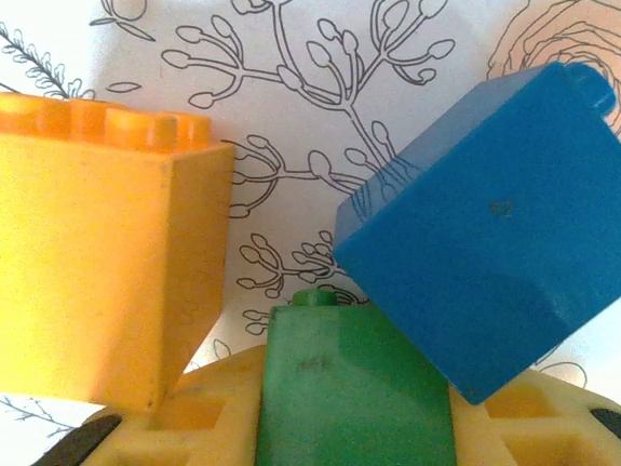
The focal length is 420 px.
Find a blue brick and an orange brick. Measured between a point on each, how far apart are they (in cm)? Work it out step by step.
Blue brick: at (518, 228), depth ≈ 5.6 cm
Orange brick: at (98, 262), depth ≈ 5.7 cm
Difference in the image plane ≈ 5.7 cm
Depth difference = 5.7 − 5.6 = 0.1 cm
Distance = √(difference in the image plane² + depth difference²) = √(5.7² + 0.1²) = 5.7 cm
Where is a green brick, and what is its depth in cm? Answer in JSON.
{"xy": [358, 380], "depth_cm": 7.0}
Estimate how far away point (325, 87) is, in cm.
8.3
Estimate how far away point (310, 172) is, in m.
0.086
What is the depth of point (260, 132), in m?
0.085
